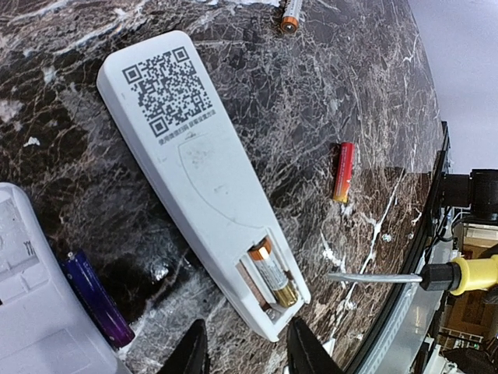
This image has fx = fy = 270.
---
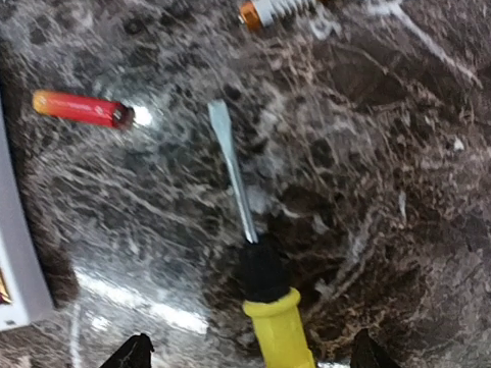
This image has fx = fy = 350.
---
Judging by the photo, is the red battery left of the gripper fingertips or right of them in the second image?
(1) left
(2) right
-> (1) left
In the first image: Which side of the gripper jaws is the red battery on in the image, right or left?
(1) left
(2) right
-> (2) right
